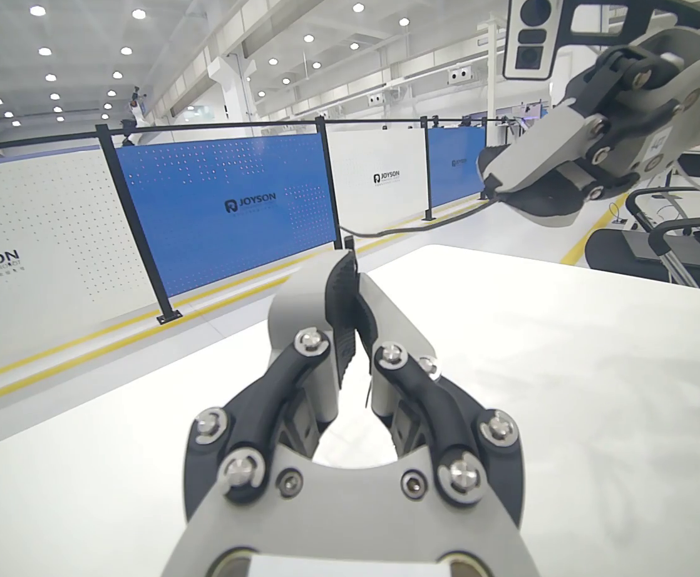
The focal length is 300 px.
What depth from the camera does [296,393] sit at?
84 mm

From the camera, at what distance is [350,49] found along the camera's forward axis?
5.160 metres

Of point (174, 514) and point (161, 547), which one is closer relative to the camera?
point (161, 547)

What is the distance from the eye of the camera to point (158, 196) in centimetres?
171.8

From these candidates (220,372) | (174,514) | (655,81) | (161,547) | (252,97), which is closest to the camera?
(655,81)

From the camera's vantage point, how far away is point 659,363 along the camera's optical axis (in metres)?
0.309

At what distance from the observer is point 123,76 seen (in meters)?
4.957

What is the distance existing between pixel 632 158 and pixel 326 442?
30.7 cm

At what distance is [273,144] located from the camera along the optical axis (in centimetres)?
207.9

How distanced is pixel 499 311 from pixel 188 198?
6.389 ft

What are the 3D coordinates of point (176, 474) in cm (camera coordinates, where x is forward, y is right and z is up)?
(28.0, -16.3, -17.5)

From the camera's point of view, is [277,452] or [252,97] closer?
[277,452]

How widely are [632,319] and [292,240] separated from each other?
7.257ft

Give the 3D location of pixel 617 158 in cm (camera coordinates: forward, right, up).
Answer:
(13.7, 13.2, 6.4)

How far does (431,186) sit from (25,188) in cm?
320.9

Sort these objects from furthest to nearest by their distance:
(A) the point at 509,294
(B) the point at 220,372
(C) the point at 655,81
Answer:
1. (A) the point at 509,294
2. (B) the point at 220,372
3. (C) the point at 655,81

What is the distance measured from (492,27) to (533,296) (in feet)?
16.949

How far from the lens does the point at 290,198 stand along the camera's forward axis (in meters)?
2.278

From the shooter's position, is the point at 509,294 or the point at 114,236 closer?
the point at 509,294

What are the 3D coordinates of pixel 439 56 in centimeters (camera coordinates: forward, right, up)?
(488.6, 154.5, 402.9)

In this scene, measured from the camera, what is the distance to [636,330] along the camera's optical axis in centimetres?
36.4

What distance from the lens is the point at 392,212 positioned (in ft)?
9.962

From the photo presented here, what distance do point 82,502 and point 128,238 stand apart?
1.820 metres
